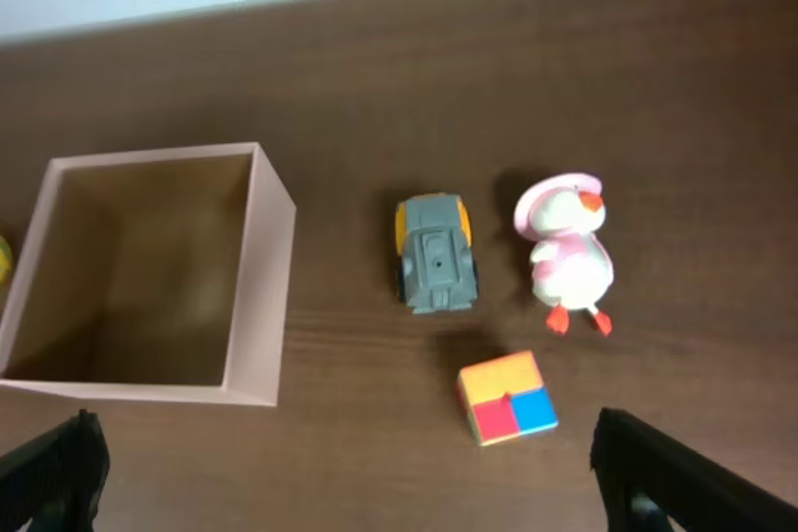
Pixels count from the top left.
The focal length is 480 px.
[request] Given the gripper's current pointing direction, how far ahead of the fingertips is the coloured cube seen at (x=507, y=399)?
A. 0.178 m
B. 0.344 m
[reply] A
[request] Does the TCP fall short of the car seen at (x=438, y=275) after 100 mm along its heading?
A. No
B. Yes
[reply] B
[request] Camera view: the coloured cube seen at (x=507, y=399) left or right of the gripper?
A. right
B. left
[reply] A
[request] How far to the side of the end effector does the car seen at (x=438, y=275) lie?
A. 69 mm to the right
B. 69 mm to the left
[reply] A
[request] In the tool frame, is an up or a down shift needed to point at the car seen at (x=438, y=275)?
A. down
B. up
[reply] A
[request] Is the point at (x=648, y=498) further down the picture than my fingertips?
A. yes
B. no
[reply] A
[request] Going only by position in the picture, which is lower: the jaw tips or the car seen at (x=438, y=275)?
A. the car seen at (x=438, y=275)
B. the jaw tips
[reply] B
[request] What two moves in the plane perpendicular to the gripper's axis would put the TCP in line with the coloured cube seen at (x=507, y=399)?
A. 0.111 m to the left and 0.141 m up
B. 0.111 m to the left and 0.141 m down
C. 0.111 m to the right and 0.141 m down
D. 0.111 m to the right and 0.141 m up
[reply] C
